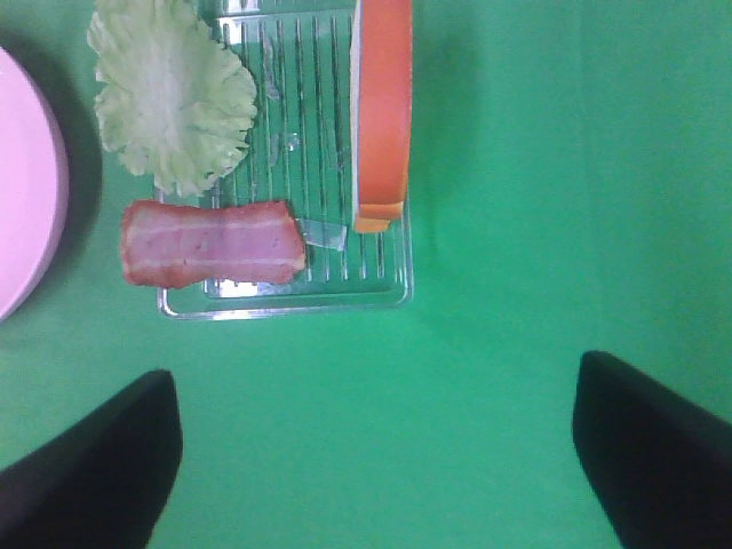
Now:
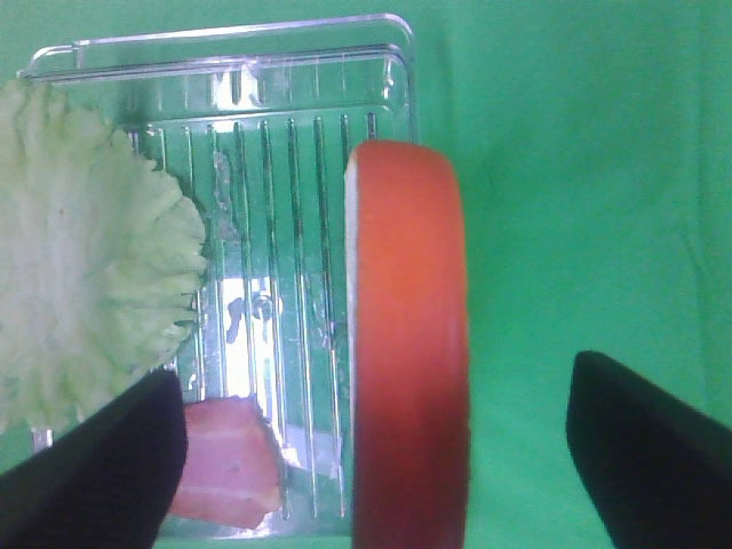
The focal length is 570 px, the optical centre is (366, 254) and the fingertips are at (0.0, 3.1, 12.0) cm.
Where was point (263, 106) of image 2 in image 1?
[296, 8]
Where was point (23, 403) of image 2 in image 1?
[151, 164]
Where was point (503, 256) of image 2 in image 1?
[454, 110]
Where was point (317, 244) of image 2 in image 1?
[331, 101]
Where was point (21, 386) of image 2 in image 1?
[150, 153]
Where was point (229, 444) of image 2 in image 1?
[271, 229]
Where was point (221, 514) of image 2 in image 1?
[265, 275]
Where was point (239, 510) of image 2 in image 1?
[277, 272]
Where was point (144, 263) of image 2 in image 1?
[216, 108]
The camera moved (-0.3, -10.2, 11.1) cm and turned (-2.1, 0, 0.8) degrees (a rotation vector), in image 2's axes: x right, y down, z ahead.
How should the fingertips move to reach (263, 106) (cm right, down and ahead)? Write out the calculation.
In image 1: (296, 8)
Lens distortion: small
With the camera's turn undone = (296, 8) rotated by (2.1, 0, -0.8) degrees = (291, -16)
Parallax in y = -16 − 106 = -122 px
Pixels from centre = -16 − 254 = -270 px
Depth = (focal length × move down − pixels from centre × move ahead) / parallax = (570 × (-10.2) − (-270) × 11.1) / (-122) = (-5814 − (-2997)) / (-122) = -2817 / (-122) = 23.1 cm
Right of the camera = (x − centre x) × depth / focal length = (263 − 366) × 23.1 / 570 = -4.2 cm
Down from the camera = (y − centre y) × depth / focal length = (106 − 254) × 23.1 / 570 = -6.0 cm
From the fingertips = (right, down, depth) − fingertips = (-4.2, -6.0, 23.1) − (0.0, 3.1, 12.0) = (-4.2, -9.1, 11.1) cm
Is that point where the fingertips would close? no
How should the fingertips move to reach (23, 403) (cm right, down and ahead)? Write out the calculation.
In image 1: (151, 164)
Lens distortion: small
With the camera's turn undone = (151, 164) rotated by (2.1, 0, -0.8) degrees = (148, 145)
Parallax in y = 145 − 403 = -258 px
Pixels from centre = 145 − 254 = -109 px
Depth = (focal length × move down − pixels from centre × move ahead) / parallax = (570 × (-10.2) − (-109) × 11.1) / (-258) = (-5814 − (-1209.9)) / (-258) = -4604.1 / (-258) = 17.8 cm
Right of the camera = (x − centre x) × depth / focal length = (23 − 366) × 17.8 / 570 = -10.7 cm
Down from the camera = (y − centre y) × depth / focal length = (403 − 254) × 17.8 / 570 = 4.7 cm
From the fingertips = (right, down, depth) − fingertips = (-10.7, 4.7, 17.8) − (0.0, 3.1, 12.0) = (-10.7, 1.6, 5.8) cm
Is that point where the fingertips would close? no
